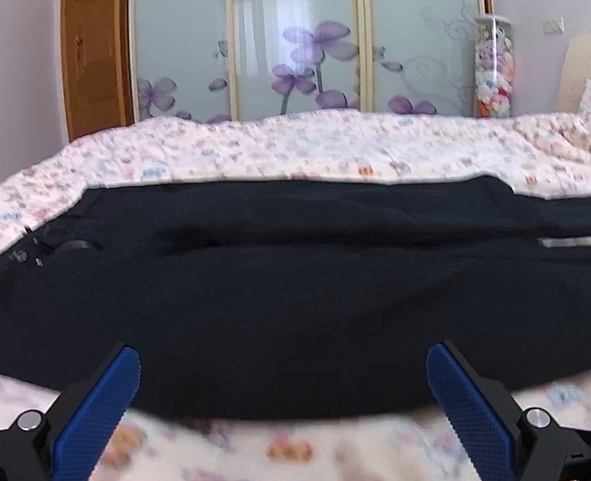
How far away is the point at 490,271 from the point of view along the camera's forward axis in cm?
26.4

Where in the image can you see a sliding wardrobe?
(303, 3)

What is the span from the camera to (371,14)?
1.85 metres

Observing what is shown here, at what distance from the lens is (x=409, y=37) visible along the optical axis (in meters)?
1.89

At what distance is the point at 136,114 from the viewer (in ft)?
7.10

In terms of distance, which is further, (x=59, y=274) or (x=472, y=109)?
(x=472, y=109)

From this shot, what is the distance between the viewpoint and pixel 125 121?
7.077 ft

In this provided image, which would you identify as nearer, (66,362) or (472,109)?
(66,362)

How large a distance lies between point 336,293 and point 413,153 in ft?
1.97

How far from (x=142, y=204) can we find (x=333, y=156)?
445 mm

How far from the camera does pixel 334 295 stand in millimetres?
232

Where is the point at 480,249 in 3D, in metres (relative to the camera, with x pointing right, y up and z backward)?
(0.182, -0.007, -0.308)

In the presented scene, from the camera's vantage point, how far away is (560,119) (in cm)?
93.6

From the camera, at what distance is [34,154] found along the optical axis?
2317 millimetres

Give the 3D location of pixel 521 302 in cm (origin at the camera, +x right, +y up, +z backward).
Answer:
(17.4, -4.6, -22.4)

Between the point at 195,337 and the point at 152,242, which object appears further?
the point at 152,242

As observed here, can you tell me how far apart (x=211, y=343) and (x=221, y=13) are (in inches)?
91.03

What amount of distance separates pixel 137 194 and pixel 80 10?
318.0 centimetres
